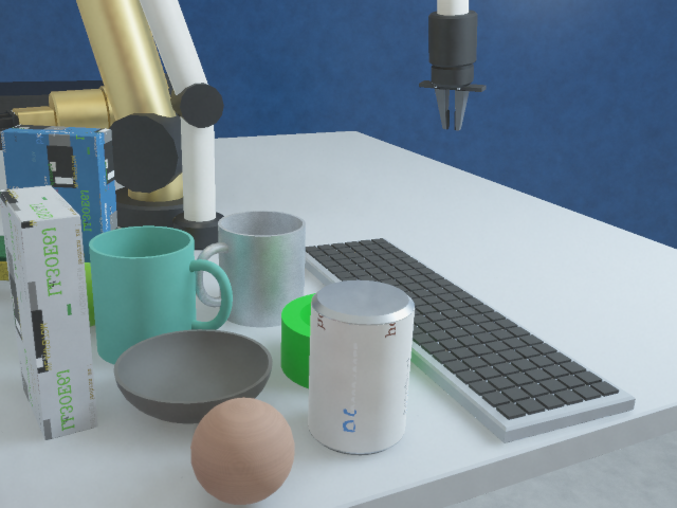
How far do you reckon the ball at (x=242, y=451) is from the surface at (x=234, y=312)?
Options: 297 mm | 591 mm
297 mm
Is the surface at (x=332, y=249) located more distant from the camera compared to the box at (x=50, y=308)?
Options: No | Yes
Yes
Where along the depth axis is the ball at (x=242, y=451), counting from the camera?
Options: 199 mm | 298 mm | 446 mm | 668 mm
446 mm
